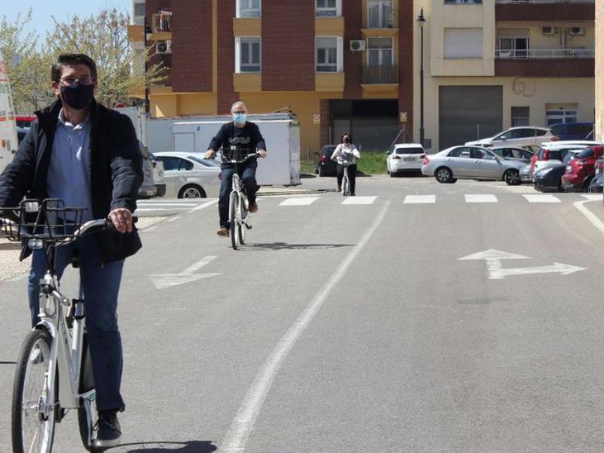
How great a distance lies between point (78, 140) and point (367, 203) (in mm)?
18861

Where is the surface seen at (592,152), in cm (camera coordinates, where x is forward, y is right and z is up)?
(3242, 693, 177)

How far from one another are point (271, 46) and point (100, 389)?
6339cm

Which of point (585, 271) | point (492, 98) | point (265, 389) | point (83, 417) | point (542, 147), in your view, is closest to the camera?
point (83, 417)

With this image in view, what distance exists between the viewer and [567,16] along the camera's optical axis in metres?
66.1

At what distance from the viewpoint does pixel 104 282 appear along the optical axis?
5.94 meters

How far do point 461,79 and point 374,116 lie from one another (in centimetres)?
501

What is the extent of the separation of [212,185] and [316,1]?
38.1 metres

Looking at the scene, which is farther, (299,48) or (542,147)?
(299,48)

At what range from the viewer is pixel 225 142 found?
55.5ft

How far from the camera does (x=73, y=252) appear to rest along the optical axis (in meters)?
5.91

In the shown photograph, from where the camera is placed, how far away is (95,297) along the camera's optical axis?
5.92 meters

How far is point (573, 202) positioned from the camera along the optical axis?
79.5 ft

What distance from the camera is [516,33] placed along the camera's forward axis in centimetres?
6766

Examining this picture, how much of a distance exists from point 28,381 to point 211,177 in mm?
27174

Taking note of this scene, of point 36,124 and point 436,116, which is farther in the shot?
point 436,116

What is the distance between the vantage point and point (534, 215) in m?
21.3

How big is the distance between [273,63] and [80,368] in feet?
208

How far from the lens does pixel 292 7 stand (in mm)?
68379

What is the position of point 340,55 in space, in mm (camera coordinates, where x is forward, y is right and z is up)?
(68863, 1975, 8687)

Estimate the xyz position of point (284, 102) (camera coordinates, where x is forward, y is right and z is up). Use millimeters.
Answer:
(70058, -901, 6404)

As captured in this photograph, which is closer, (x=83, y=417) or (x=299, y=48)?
(x=83, y=417)

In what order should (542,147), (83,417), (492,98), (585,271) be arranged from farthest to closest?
(492,98), (542,147), (585,271), (83,417)
